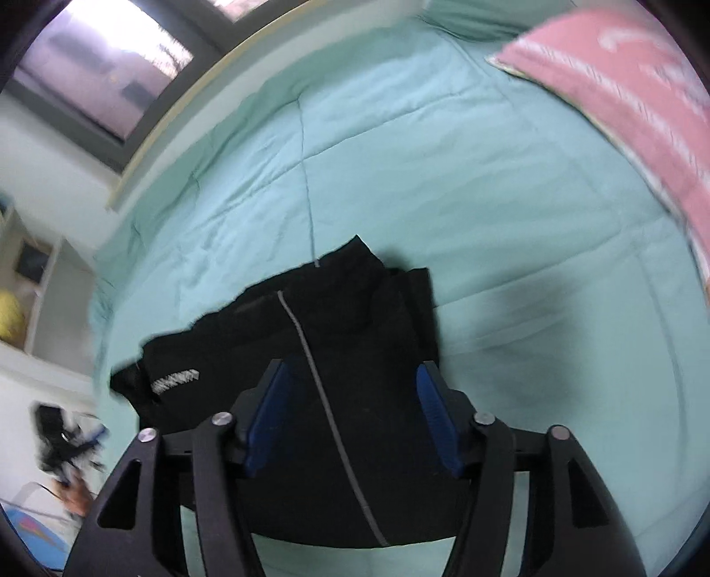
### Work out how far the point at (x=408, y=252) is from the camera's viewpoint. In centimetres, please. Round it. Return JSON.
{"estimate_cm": 34}

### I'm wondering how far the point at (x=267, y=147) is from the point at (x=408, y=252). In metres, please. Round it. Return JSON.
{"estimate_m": 0.48}

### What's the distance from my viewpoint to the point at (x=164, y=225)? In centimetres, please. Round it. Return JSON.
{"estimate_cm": 76}

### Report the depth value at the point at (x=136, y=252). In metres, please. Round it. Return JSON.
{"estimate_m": 0.84}

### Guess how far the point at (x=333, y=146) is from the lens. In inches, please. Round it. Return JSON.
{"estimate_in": 19}

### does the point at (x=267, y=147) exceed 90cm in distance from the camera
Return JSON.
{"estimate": false}

